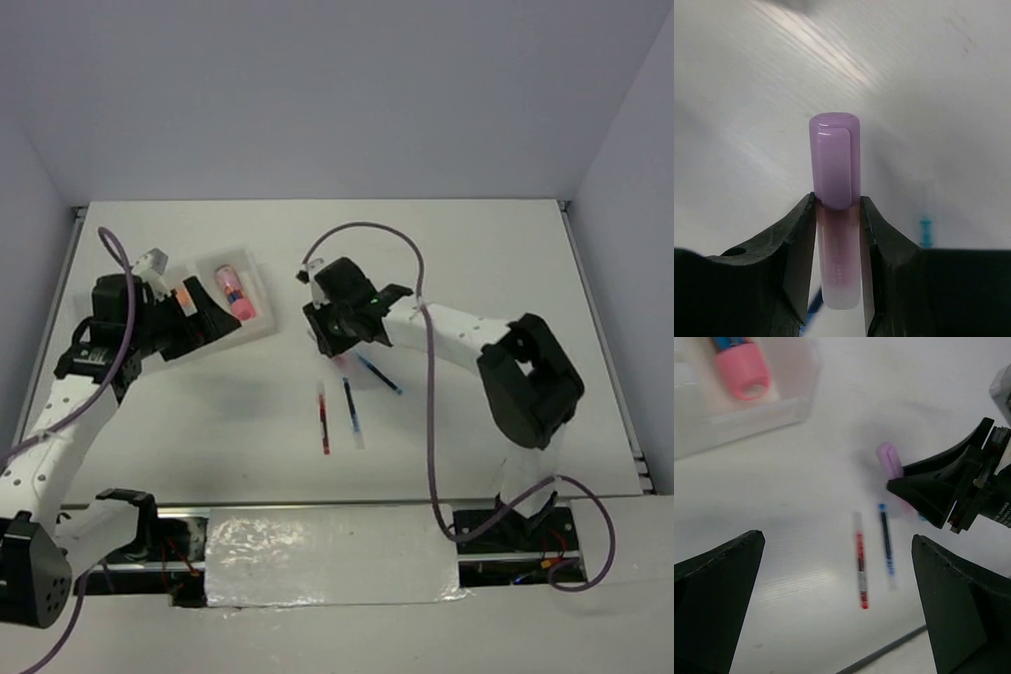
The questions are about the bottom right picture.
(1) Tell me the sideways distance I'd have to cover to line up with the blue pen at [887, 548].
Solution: right by 6.7 centimetres
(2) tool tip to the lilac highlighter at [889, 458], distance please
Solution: about 19.4 centimetres
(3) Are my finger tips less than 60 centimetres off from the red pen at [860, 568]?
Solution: yes
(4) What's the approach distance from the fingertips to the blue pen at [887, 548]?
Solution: about 13.9 centimetres
